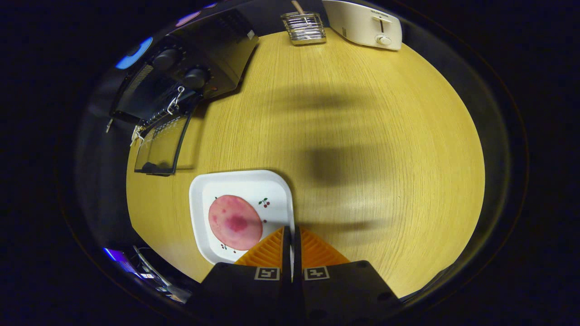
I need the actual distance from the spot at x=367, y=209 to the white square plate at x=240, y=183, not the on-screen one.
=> ~0.136 m
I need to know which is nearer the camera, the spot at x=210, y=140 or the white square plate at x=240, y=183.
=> The white square plate at x=240, y=183, I think.
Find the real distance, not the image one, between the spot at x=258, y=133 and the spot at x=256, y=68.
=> About 0.176 m.
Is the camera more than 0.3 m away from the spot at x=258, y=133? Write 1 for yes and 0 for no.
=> 0
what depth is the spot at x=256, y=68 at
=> I'd say 0.210 m.
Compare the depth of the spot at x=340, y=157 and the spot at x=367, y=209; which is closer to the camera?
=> The nearer one is the spot at x=367, y=209.
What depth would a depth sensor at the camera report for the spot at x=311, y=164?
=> Close to 0.152 m.
